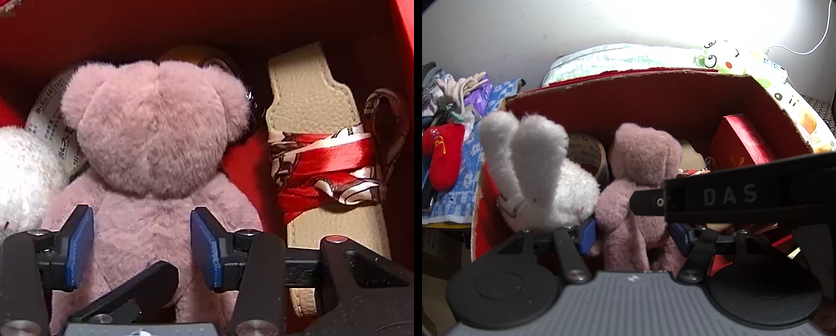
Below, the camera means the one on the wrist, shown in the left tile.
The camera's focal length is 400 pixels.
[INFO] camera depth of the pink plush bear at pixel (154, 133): 15 cm
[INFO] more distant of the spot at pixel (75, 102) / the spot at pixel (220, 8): The spot at pixel (220, 8)
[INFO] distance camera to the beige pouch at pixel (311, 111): 18 cm
